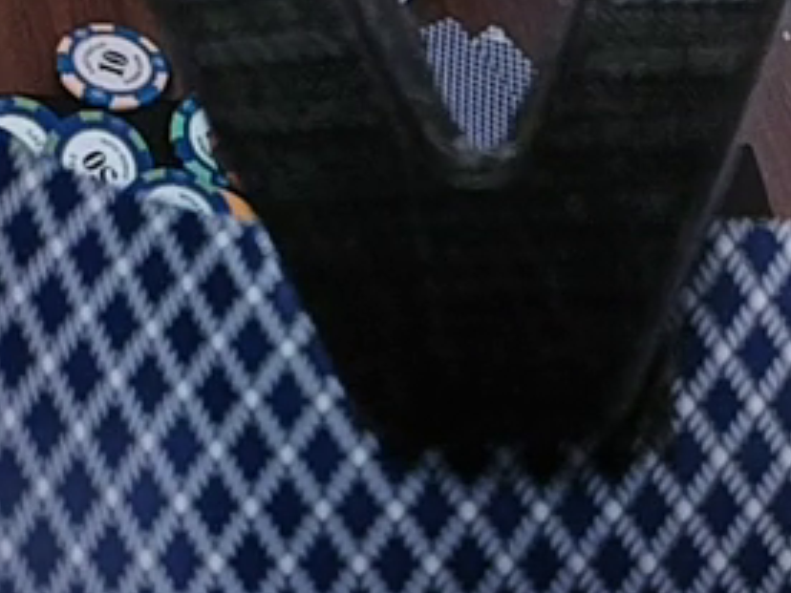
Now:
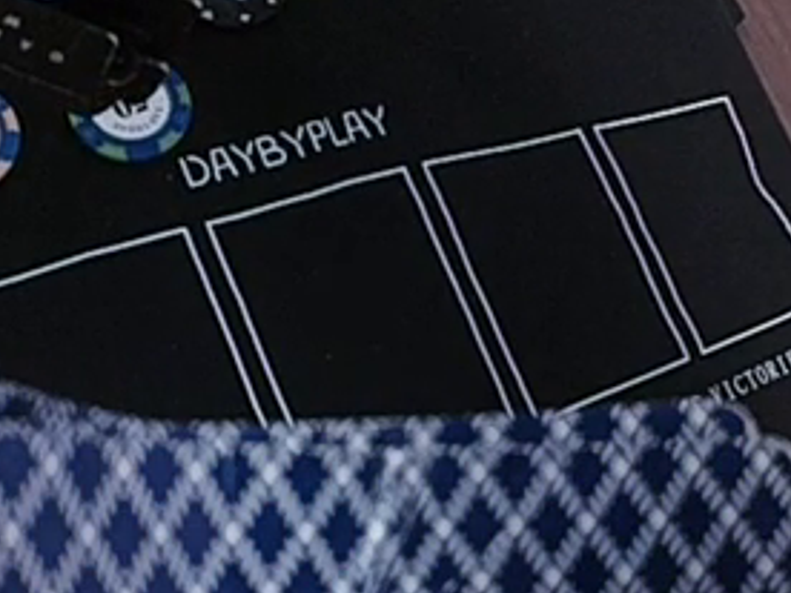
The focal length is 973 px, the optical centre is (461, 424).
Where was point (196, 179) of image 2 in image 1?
hidden
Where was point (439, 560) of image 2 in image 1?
moved
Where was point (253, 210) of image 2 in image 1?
hidden
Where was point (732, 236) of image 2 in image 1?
hidden
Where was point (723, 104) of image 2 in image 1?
hidden
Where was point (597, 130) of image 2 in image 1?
hidden
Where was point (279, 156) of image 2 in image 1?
hidden
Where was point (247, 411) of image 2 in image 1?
out of view
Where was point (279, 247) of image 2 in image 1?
hidden
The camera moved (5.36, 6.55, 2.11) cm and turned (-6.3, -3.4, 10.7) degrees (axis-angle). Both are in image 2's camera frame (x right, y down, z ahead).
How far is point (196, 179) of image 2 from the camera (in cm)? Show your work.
Match in image 1: hidden, so can't triangulate
Depth by eye ~ 28.6 cm
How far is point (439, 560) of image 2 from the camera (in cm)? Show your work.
Match in image 1: it moved, so can't triangulate
Depth by eye ~ 5.2 cm
